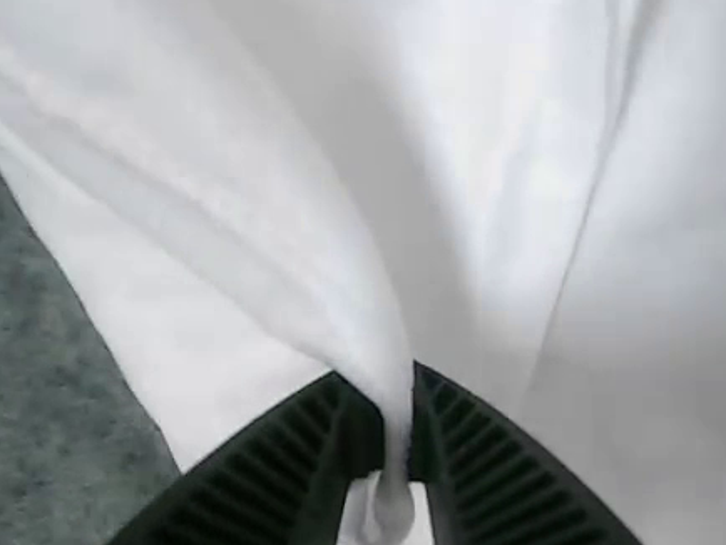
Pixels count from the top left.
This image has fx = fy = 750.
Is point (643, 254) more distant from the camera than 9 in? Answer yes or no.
no

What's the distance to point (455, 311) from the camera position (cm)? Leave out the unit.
13.1

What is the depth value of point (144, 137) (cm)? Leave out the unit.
12.1

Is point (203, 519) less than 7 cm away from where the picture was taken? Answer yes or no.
no

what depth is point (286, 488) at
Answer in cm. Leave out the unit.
9.9

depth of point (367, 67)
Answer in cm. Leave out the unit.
11.7

